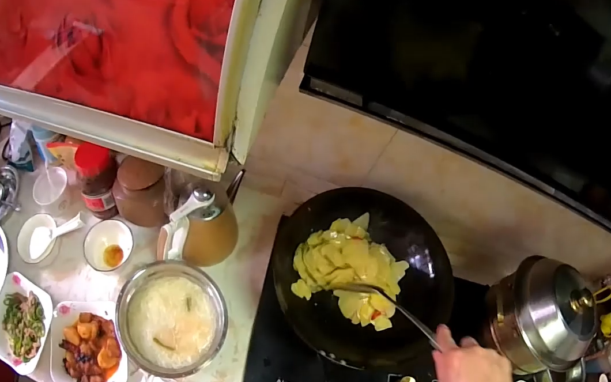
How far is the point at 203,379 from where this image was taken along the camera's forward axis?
555 millimetres

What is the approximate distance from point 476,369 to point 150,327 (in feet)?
1.741

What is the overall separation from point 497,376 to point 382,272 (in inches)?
13.69

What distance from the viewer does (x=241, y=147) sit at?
235 mm

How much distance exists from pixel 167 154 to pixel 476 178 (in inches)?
23.62

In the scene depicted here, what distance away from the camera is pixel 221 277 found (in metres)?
0.684

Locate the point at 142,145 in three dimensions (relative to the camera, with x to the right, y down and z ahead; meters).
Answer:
(-0.118, -0.035, 0.234)

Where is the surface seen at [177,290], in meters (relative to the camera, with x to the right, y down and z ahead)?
(-0.247, 0.174, 0.617)

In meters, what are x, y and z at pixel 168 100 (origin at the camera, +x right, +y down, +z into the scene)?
(-0.081, -0.053, 0.192)

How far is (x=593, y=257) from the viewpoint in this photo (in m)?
0.702

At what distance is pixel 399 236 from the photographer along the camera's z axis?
615 millimetres

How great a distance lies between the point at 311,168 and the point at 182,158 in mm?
510

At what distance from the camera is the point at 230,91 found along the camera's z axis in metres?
0.181

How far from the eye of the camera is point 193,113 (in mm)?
197

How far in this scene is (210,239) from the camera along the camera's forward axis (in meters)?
0.651

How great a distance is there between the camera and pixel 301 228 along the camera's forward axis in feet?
2.103
